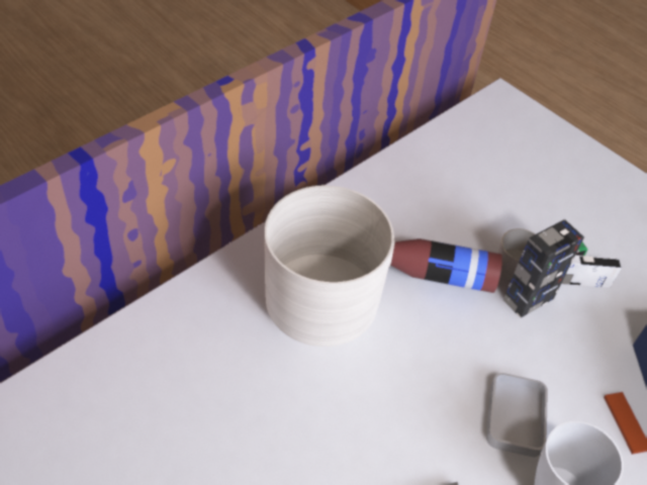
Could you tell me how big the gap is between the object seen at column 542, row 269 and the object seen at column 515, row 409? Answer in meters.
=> 0.080
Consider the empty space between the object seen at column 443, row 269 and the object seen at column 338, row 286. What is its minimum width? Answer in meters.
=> 0.010
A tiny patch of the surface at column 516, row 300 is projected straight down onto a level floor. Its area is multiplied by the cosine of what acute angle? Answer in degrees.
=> 90
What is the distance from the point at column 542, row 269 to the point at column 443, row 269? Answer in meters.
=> 0.105
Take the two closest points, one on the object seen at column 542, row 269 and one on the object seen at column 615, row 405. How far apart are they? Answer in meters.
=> 0.113
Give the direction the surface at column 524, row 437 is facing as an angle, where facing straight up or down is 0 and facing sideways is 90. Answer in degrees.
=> 0
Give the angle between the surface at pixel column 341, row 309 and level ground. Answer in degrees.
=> 89
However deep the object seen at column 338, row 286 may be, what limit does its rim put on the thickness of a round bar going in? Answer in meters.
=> 0.119
